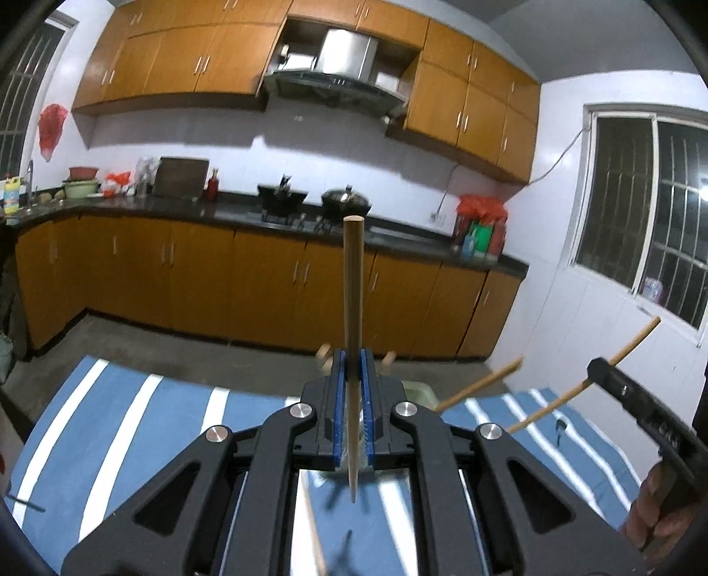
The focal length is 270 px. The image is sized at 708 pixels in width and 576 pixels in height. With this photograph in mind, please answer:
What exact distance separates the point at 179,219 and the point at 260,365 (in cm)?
88.8

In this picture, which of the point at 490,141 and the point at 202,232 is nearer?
the point at 202,232

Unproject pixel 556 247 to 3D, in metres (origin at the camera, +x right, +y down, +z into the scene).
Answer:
(1.333, -0.259, 1.410)

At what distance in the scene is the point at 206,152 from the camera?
1.497 m

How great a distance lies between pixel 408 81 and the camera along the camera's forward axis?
1.371m

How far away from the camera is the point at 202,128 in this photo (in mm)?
1432

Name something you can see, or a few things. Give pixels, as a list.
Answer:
- chopstick (353, 310)

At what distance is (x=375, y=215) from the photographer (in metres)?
1.892

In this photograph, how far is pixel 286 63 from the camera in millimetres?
1347

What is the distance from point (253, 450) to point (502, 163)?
2062 millimetres

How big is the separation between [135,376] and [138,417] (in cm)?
9.5

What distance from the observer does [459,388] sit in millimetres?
1558

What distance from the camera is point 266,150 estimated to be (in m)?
1.589

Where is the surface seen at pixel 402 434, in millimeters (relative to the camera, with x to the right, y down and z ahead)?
(14, 41, 69)

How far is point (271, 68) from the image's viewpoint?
3.948ft

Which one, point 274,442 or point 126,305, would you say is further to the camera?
point 126,305

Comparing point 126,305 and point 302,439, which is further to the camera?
point 126,305

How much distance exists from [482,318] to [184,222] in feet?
6.261
